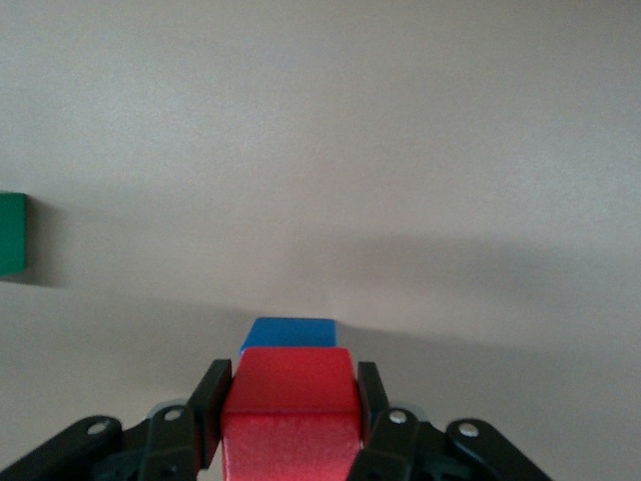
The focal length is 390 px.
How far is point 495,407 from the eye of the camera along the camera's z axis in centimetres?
24.8

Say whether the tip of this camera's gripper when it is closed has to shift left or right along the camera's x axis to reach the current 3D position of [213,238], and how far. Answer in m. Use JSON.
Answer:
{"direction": "left", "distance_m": 0.056}

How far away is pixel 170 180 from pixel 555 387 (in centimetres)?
27.2

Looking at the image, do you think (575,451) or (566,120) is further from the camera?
(575,451)

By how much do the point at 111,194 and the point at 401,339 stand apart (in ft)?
0.65

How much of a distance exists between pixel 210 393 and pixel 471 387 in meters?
0.18

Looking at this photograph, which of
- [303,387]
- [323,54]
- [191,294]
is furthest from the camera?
[191,294]

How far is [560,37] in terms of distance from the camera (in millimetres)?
215

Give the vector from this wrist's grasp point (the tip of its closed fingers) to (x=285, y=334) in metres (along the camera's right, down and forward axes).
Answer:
(-0.010, -0.008, 0.056)

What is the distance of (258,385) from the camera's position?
0.15 m

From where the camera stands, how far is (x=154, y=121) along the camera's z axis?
0.744 ft

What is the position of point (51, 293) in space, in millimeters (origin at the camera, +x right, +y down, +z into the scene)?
(-173, 32, 244)

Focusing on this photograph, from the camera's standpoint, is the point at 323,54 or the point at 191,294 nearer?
the point at 323,54

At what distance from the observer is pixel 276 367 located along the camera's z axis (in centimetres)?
16.2

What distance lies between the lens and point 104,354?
250 millimetres

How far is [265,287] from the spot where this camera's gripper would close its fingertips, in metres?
0.09

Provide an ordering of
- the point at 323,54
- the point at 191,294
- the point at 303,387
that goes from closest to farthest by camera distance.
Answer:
1. the point at 303,387
2. the point at 323,54
3. the point at 191,294

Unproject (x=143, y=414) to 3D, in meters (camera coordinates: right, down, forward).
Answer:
(-0.119, 0.114, 0.255)

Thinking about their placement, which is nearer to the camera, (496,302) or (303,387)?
(303,387)

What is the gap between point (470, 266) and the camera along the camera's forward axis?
23.5cm

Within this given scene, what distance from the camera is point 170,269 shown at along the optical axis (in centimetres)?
24.0

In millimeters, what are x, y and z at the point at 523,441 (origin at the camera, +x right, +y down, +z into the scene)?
(131, 130, 251)

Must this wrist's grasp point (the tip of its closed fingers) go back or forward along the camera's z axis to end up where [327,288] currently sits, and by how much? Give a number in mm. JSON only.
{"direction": "forward", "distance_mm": 75}

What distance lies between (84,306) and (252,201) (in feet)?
0.42

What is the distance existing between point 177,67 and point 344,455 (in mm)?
216

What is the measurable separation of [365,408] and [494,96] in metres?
0.19

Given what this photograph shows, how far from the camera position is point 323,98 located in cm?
22.3
